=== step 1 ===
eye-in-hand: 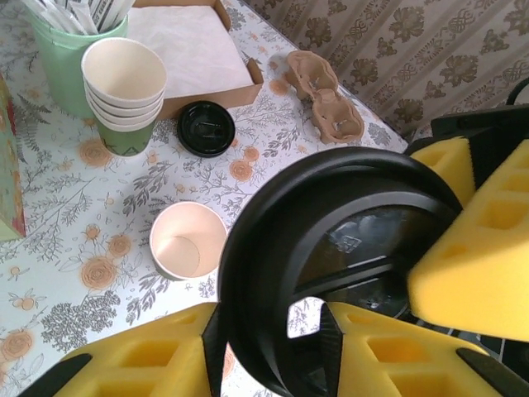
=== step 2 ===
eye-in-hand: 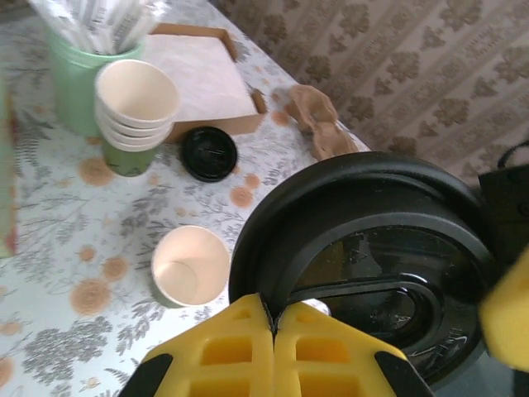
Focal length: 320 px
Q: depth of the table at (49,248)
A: 38.9 centimetres.
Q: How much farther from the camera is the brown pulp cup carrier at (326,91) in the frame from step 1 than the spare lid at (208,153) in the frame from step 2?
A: 10.8 centimetres.
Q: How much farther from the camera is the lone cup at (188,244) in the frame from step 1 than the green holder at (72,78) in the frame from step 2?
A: 8.9 centimetres.
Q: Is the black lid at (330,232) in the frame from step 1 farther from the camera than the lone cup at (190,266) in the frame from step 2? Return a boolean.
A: False
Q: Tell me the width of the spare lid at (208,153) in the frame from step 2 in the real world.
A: 9.2 centimetres.
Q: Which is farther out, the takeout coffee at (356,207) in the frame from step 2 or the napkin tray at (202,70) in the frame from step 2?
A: The napkin tray.
